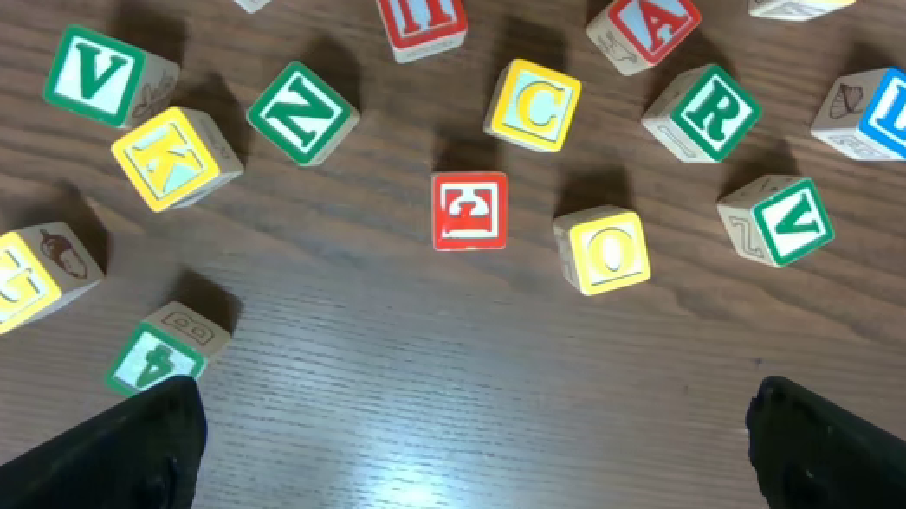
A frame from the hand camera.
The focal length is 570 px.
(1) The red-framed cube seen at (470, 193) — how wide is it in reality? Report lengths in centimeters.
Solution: About 2.9 cm
